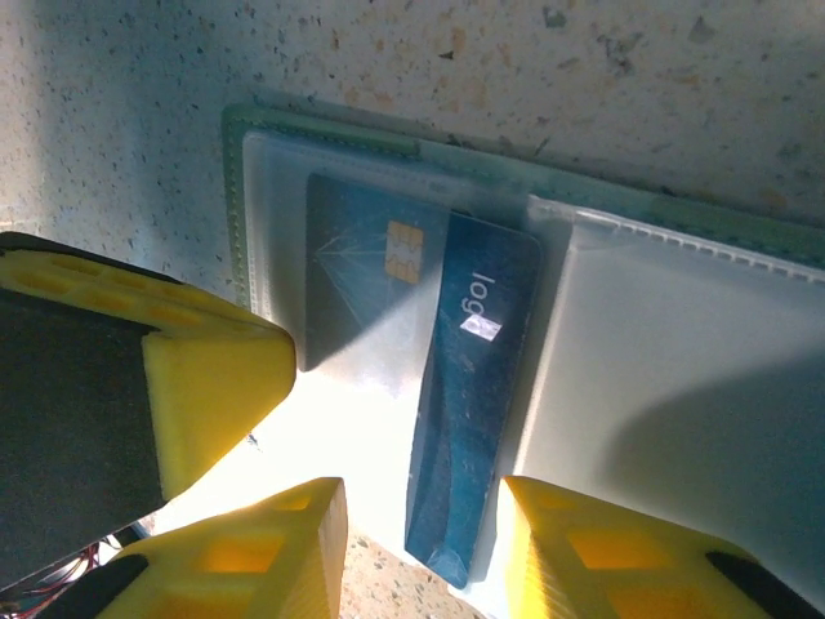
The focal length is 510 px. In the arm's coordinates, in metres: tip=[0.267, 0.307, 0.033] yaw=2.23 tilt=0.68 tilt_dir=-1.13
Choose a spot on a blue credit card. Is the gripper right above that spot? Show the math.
Blue credit card: pixel (471, 413)
Spot straight below the gripper: (472, 458)
Gap right in the image ≈ -0.001 m
Gap up in the image ≈ 0.011 m
Image right, in the arm's axes = (cos(yaw), sin(yaw)) = (cos(2.23), sin(2.23)) = (-0.612, 0.790)
Image up, in the arm's axes = (-sin(yaw), cos(yaw)) = (-0.790, -0.612)
Move = gap right · image right + gap up · image up = -0.001 · (-0.612, 0.790) + 0.011 · (-0.790, -0.612) = (-0.008, -0.008) m
Target = tip + move = (0.267, 0.307) + (-0.008, -0.008) = (0.259, 0.299) m
Length of the move = √((-0.008)² + (-0.008)²) = 0.011 m
Lined up (within 0.02 m)? 0.011 < 0.02, so yes
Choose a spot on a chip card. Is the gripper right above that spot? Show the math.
Chip card: pixel (368, 271)
Spot straight below the gripper: (472, 458)
Gap right in the image ≈ -0.029 m
Gap up in the image ≈ 0.036 m
Image right, in the arm's axes = (cos(yaw), sin(yaw)) = (cos(2.23), sin(2.23)) = (-0.612, 0.790)
Image up, in the arm's axes = (-sin(yaw), cos(yaw)) = (-0.790, -0.612)
Move = gap right · image right + gap up · image up = -0.029 · (-0.612, 0.790) + 0.036 · (-0.790, -0.612) = (-0.011, -0.045) m
Target = tip + move = (0.267, 0.307) + (-0.011, -0.045) = (0.256, 0.262) m
Length of the move = √((-0.011)² + (-0.045)²) = 0.046 m
Lined up (within 0.02 m)? 0.046 ≥ 0.02, so no
